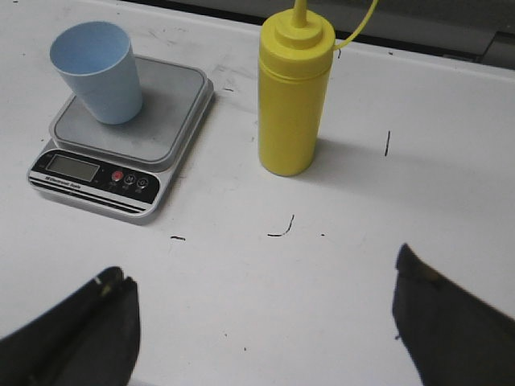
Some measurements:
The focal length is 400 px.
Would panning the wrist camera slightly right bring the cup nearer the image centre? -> no
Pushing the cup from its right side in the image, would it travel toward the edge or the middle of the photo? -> the edge
